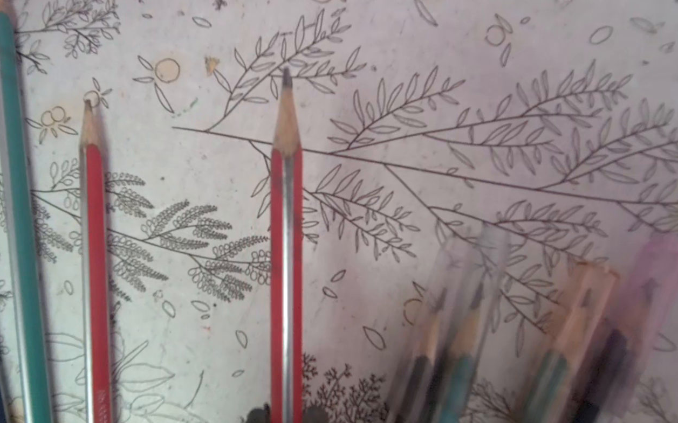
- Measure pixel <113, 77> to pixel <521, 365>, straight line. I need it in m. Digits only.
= 0.153
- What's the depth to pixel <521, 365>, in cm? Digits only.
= 11.1
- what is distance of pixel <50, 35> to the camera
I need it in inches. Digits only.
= 4.6
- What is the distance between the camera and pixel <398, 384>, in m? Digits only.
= 0.108
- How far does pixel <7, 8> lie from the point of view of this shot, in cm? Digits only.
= 11.5
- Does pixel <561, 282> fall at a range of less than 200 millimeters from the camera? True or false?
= true
